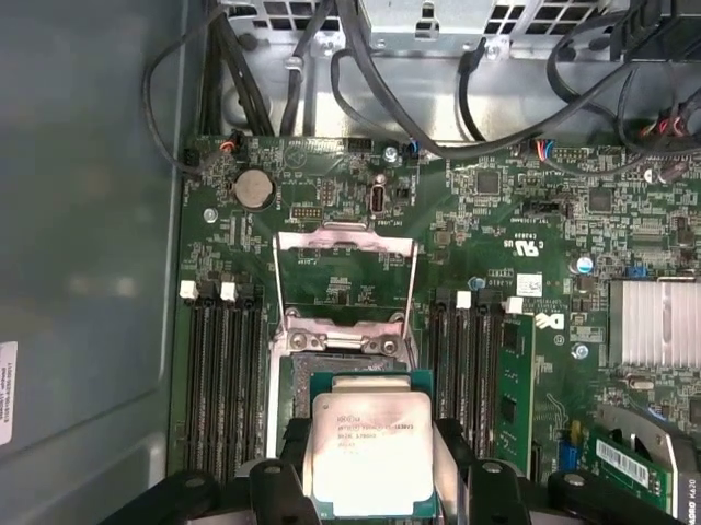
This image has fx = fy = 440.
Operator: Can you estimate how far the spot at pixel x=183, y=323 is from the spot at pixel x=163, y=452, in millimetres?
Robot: 69 millimetres.
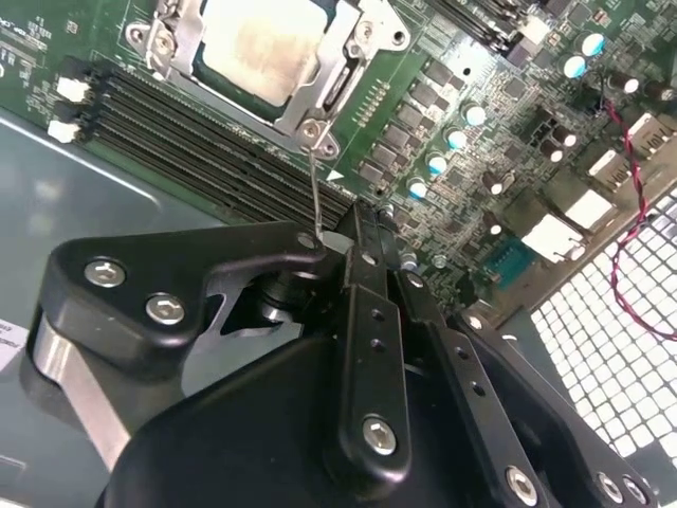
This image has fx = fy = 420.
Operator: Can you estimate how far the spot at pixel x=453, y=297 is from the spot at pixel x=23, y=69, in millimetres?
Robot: 238 millimetres.
